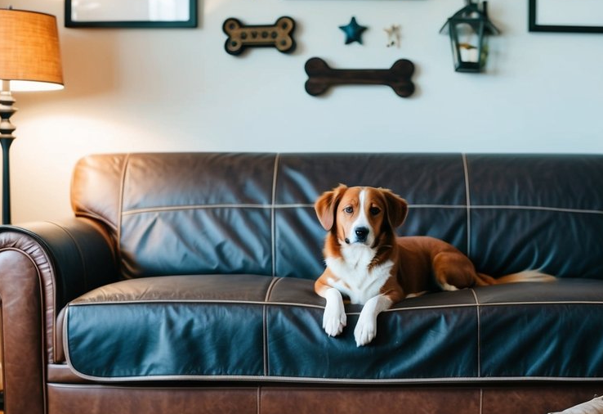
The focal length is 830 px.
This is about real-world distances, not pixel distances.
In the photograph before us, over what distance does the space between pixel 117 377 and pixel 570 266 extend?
1647 millimetres

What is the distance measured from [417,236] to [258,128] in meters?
0.87

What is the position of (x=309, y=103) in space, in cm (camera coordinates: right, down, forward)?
(3, -43, 349)

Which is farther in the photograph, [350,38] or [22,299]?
[350,38]

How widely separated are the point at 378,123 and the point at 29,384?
1719 mm

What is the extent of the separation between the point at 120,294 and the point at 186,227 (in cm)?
63

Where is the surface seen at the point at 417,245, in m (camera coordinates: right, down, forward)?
(0.41, 0.13, 2.88)

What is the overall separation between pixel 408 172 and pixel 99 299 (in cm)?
126

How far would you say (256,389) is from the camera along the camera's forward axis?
8.04 ft

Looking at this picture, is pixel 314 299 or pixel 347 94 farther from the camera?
pixel 347 94

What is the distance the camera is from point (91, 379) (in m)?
2.47

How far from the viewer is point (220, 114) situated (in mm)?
3517

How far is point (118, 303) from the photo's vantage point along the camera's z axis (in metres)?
2.48

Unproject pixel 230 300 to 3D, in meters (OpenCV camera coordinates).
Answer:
(-0.21, 0.28, 2.47)

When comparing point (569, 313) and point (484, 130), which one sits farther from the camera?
point (484, 130)

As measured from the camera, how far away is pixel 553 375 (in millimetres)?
2346

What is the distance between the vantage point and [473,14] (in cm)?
339

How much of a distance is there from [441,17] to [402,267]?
128cm

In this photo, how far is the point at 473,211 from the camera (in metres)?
3.08

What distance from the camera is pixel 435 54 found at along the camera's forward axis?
3453 mm

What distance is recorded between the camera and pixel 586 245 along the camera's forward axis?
3.00m
